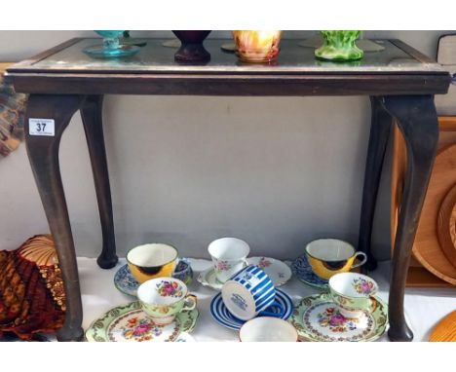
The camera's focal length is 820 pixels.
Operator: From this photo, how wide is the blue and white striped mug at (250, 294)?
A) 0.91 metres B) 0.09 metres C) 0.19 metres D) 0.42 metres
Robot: B
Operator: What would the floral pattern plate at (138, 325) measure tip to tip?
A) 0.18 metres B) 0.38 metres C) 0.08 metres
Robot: A
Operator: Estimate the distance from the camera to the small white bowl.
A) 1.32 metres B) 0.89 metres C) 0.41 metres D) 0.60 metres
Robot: A
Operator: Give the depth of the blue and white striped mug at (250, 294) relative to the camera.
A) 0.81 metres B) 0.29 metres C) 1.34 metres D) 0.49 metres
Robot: C
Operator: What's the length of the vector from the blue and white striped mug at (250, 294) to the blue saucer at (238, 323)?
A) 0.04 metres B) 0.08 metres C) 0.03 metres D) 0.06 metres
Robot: D
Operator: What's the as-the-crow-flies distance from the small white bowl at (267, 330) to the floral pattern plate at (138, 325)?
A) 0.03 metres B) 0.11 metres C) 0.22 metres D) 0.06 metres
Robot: C
